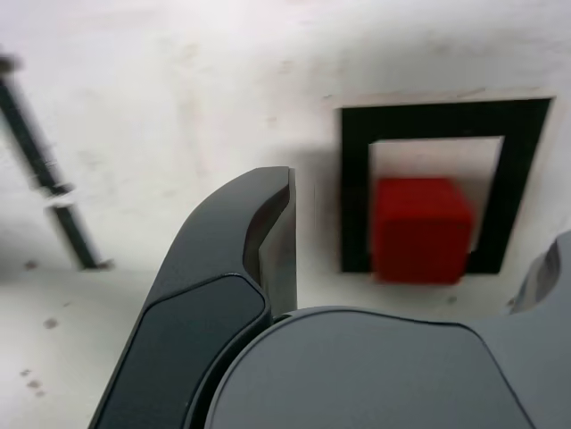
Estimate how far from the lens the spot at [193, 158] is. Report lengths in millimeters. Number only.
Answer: 191
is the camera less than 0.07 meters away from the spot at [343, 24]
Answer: no
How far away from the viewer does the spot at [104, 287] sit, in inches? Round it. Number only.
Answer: 10
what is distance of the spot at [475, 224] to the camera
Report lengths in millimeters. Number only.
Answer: 188
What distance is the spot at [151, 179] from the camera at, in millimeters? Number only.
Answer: 202
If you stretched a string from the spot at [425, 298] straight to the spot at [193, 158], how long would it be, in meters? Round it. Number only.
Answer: 0.17
